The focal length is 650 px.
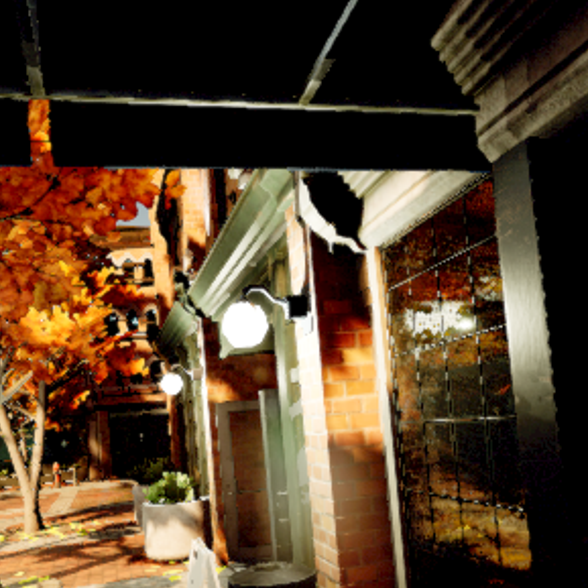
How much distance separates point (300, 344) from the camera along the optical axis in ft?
15.4

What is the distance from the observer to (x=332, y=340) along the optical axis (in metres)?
4.31

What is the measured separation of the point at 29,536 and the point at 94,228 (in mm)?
11355

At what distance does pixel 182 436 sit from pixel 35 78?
1183cm

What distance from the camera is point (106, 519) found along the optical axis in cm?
1444

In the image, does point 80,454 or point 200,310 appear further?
point 80,454

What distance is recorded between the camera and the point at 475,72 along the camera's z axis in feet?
9.54

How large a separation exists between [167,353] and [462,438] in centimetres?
1082

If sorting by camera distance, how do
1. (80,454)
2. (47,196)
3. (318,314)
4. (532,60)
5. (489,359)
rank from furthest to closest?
(80,454) > (318,314) > (47,196) > (489,359) > (532,60)

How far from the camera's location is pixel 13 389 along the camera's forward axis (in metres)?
8.21

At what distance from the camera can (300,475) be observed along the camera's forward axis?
16.8ft

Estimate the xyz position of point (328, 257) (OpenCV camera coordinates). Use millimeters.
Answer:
(224, -212, 4428)

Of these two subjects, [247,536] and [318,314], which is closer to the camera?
[318,314]

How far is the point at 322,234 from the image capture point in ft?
14.4

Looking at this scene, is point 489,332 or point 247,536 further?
point 247,536

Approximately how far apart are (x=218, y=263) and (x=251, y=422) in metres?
2.80

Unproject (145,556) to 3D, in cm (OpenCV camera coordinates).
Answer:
(-237, 420, 979)

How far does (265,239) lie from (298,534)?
256cm

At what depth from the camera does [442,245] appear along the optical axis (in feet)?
11.5

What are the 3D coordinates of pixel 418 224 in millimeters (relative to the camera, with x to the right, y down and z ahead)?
(682, -354, 3737)

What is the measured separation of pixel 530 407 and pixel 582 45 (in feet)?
4.37

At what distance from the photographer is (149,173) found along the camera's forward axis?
3.62m

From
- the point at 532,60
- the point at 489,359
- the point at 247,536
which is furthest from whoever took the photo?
the point at 247,536
